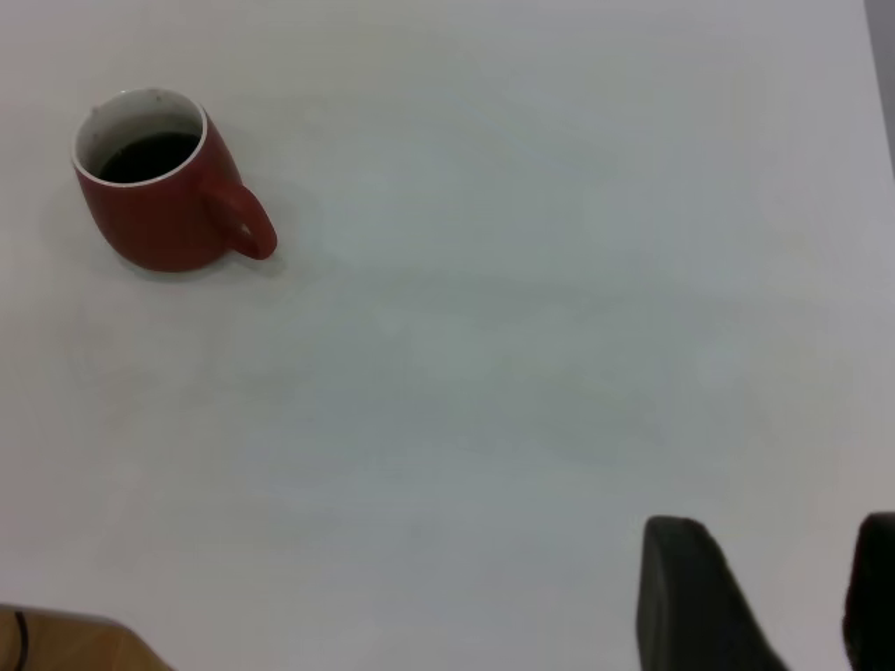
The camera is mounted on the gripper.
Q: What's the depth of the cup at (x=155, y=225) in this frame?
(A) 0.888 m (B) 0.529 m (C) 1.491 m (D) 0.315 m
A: B
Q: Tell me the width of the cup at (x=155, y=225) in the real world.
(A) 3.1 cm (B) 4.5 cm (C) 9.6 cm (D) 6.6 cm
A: C
